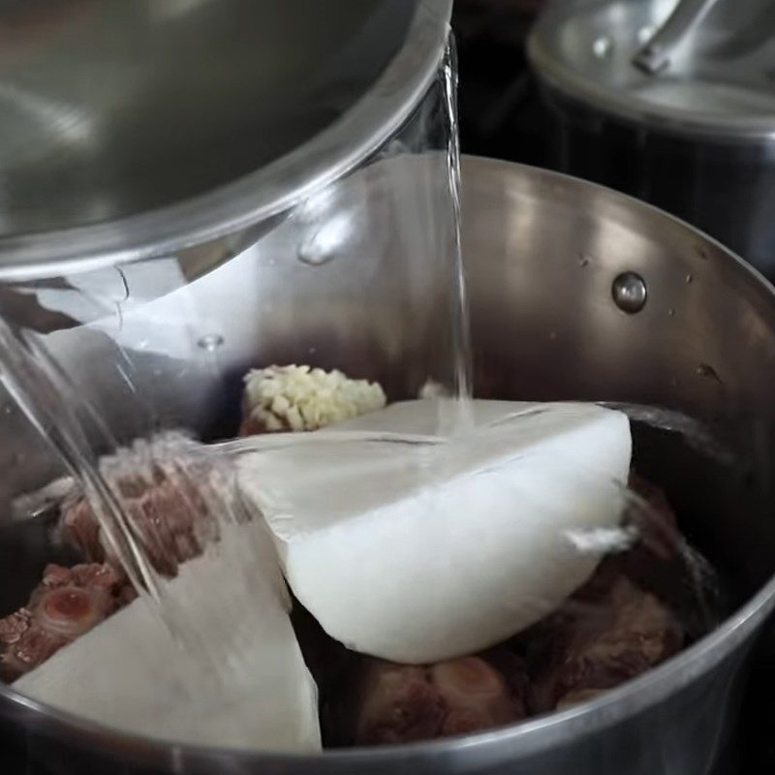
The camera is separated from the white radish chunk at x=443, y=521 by 47.6 centimeters.
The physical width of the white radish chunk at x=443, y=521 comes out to 9.5 centimeters.
